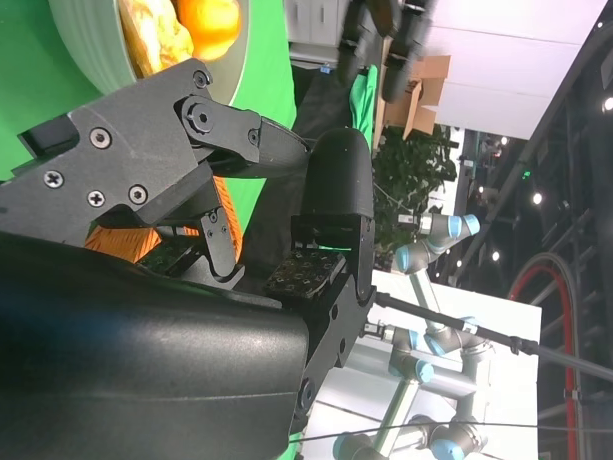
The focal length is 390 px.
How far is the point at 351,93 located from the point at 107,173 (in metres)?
1.24

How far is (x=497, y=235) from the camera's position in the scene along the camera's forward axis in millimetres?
4996

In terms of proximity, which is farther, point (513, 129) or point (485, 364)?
point (513, 129)

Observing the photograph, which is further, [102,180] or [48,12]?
[48,12]

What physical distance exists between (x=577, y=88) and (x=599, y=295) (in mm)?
2197

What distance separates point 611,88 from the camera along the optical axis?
352.4 cm

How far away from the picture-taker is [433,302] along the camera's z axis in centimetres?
163.5

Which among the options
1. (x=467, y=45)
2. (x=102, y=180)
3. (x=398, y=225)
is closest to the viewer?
(x=102, y=180)

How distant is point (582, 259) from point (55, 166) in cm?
450.6

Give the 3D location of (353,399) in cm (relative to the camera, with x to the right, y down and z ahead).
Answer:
(21.4, 77.1, 175.3)

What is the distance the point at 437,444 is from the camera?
1437 mm

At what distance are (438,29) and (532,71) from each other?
59.3cm

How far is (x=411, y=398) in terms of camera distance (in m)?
1.35

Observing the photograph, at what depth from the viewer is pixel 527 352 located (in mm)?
884

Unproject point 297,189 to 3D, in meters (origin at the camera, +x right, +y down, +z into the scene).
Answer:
(-0.024, -0.111, 1.067)

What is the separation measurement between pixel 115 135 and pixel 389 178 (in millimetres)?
4188

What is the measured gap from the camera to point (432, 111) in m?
2.35

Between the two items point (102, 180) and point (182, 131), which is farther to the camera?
point (182, 131)

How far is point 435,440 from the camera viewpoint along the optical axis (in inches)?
57.03

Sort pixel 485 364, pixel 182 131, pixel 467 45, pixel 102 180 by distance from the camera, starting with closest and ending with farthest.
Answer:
pixel 102 180
pixel 182 131
pixel 485 364
pixel 467 45

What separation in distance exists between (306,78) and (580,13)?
1558mm

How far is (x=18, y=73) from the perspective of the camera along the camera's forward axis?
267 millimetres

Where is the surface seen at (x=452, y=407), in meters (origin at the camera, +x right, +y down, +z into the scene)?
(0.603, 0.733, 1.577)
